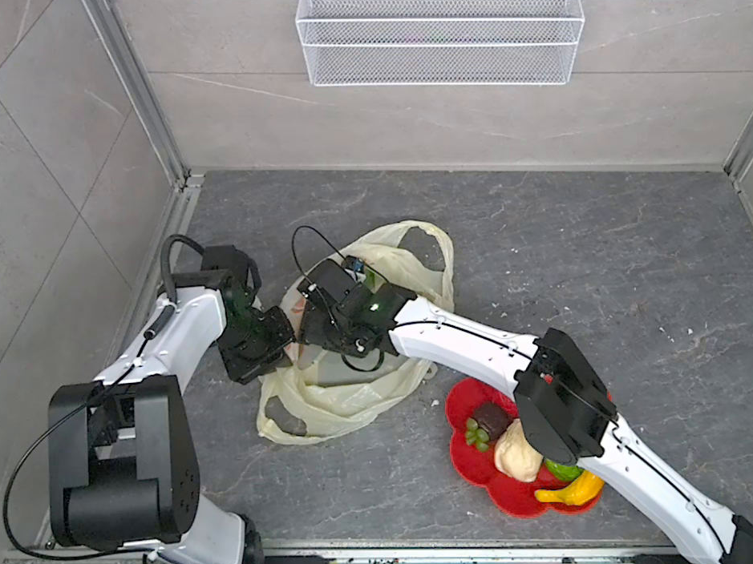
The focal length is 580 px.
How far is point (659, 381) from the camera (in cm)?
93.7
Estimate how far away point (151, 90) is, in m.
1.101
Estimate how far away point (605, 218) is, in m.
1.150
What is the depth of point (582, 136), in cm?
120.2
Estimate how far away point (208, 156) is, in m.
1.230
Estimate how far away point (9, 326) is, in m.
0.793
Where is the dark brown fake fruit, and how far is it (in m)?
(494, 416), 0.840 m
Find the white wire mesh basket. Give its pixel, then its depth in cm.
(346, 40), 95.2 cm
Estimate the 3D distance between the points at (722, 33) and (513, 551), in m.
0.902
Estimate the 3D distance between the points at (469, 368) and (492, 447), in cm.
21.8
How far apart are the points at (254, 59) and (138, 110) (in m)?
0.249
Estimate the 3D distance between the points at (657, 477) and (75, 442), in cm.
57.2
